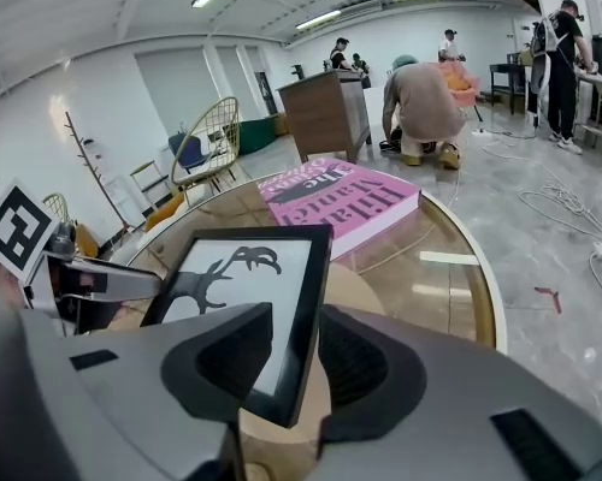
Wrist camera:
(1) Which one's further back, the pink book at 347,203 or the spot at pixel 240,51?
Solution: spot at pixel 240,51
(2) Find the depth of the spot at pixel 370,256. Measure in inches. Digits only.
Solution: 7.3
(3) Of the two, the spot at pixel 460,232 and the spot at pixel 245,59, which is closest to the camera?
Solution: spot at pixel 460,232
(4) What's the camera's distance to the spot at pixel 452,324 (inches)? Digits only.
Solution: 4.8
(5) How far from the camera would you say the spot at pixel 363,148 is (inches)? Digits only.
Solution: 65.8
